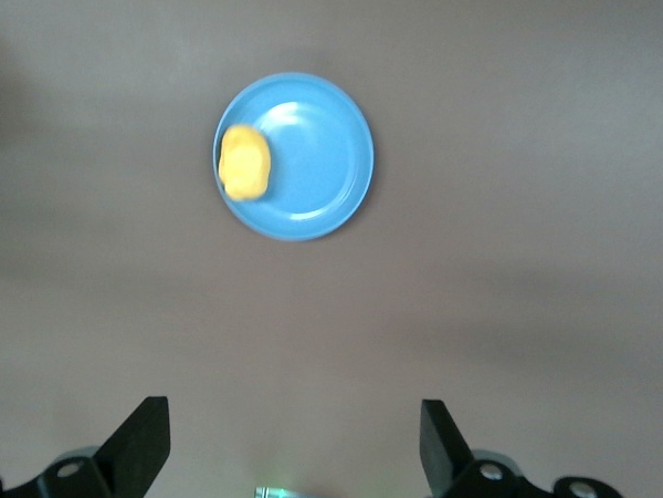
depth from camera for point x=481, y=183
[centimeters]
The camera is separated from point x=481, y=183 by 53.8 cm.
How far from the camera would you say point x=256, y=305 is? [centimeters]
The distance from the camera to point x=256, y=305 is 59.9 cm.
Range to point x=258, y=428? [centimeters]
Seen from the camera, point x=258, y=428 lies at a depth of 64.1 cm.
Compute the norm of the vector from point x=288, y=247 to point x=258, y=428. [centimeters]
Measured point to point, point x=288, y=247 and point x=258, y=428 are 28.6 cm apart.
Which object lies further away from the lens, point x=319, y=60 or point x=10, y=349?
Between point x=10, y=349 and point x=319, y=60, the one that lies farther from the camera is point x=10, y=349.
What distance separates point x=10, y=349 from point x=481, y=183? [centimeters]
The Euclidean distance from point x=10, y=349 to point x=481, y=183 measures 72.8 cm.
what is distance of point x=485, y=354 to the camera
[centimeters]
From where the picture was taken, point x=485, y=354 is about 58.7 cm away.
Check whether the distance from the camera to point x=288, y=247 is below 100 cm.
Yes
